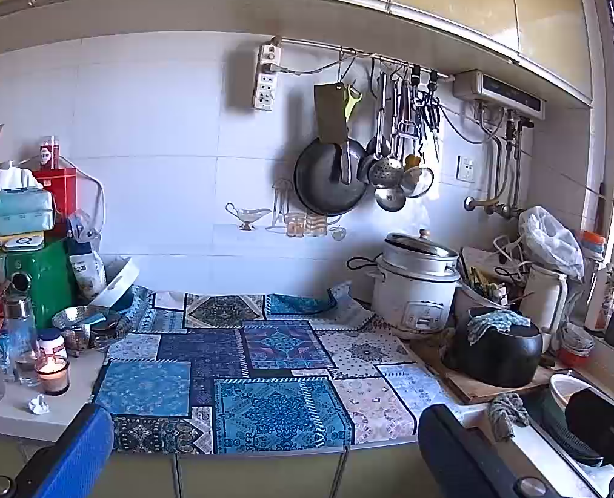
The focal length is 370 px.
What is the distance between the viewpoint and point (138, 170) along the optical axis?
2.933 feet

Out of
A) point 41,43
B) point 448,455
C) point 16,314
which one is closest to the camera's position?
point 448,455

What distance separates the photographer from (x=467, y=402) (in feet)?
2.20

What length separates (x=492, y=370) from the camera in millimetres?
723

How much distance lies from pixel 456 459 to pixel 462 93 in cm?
115.5

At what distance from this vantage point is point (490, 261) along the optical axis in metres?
1.08

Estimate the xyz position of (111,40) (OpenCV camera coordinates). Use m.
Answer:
(-0.493, -0.586, 0.789)

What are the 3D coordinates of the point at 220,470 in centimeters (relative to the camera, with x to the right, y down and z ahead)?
(-14.8, 39.1, 56.5)

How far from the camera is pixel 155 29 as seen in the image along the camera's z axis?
0.80 meters

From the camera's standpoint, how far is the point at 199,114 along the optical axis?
0.90m

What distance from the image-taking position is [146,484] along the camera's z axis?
54.1 centimetres

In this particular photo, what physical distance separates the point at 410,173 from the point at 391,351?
483mm

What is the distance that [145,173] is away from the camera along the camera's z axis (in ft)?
2.96

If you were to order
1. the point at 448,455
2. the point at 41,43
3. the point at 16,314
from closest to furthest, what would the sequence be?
the point at 448,455 → the point at 16,314 → the point at 41,43

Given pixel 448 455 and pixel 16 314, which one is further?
pixel 16 314

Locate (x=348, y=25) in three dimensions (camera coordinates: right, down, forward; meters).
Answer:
(0.111, -0.536, 0.775)

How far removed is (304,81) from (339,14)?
251 mm

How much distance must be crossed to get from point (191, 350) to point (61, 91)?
30.64 inches

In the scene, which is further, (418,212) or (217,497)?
(418,212)

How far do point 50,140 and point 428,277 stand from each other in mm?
1019

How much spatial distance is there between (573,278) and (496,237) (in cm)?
35.9

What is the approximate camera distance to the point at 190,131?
90.6 centimetres

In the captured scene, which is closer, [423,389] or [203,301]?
[423,389]
